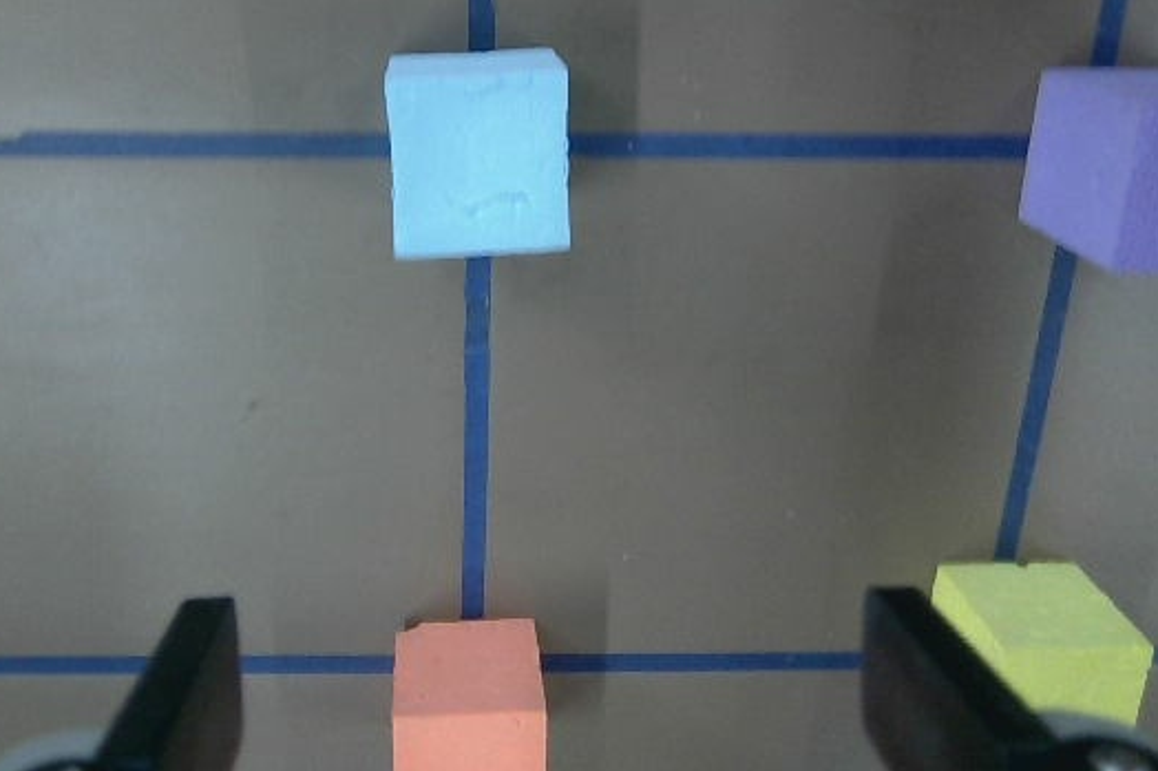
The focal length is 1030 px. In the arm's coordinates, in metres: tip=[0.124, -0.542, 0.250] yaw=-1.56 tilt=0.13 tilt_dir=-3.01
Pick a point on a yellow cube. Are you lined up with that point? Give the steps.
Yellow cube: at (1041, 624)
Where the gripper would land: (487, 233)
Offset right in the image ~ 0.221 m
Offset up in the image ~ -0.163 m
Image right, in the arm's axes = (cos(yaw), sin(yaw)) = (cos(-1.56), sin(-1.56)) = (0.011, -1.000)
Image up, in the arm's axes = (-sin(yaw), cos(yaw)) = (1.000, 0.011)
Move = offset right * image right + offset up * image up = 0.221 * (0.011, -1.000) + (-0.163) * (1.000, 0.011) = (-0.161, -0.223) m
Target = tip + move = (0.124, -0.542) + (-0.161, -0.223) = (-0.037, -0.765) m
Length of the move = sqrt((-0.161)**2 + (-0.223)**2) = 0.275 m
Lined up (within 0.02 m)? 0.275 >= 0.02, so no
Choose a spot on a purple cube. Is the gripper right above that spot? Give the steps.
Purple cube: at (1099, 144)
Where the gripper would land: (487, 233)
Offset right in the image ~ 0.212 m
Offset up in the image ~ 0.036 m
Image right, in the arm's axes = (cos(yaw), sin(yaw)) = (cos(-1.56), sin(-1.56)) = (0.011, -1.000)
Image up, in the arm's axes = (-sin(yaw), cos(yaw)) = (1.000, 0.011)
Move = offset right * image right + offset up * image up = 0.212 * (0.011, -1.000) + 0.036 * (1.000, 0.011) = (0.038, -0.212) m
Target = tip + move = (0.124, -0.542) + (0.038, -0.212) = (0.162, -0.754) m
Length of the move = sqrt(0.038**2 + (-0.212)**2) = 0.215 m
Lined up (within 0.02 m)? 0.215 >= 0.02, so no
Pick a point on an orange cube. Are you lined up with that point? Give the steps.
Orange cube: at (471, 712)
Where the gripper would land: (487, 233)
Offset right in the image ~ -0.013 m
Offset up in the image ~ -0.184 m
Image right, in the arm's axes = (cos(yaw), sin(yaw)) = (cos(-1.56), sin(-1.56)) = (0.011, -1.000)
Image up, in the arm's axes = (-sin(yaw), cos(yaw)) = (1.000, 0.011)
Move = offset right * image right + offset up * image up = -0.013 * (0.011, -1.000) + (-0.184) * (1.000, 0.011) = (-0.184, 0.011) m
Target = tip + move = (0.124, -0.542) + (-0.184, 0.011) = (-0.060, -0.531) m
Length of the move = sqrt((-0.184)**2 + 0.011**2) = 0.184 m
Lined up (within 0.02 m)? 0.184 >= 0.02, so no
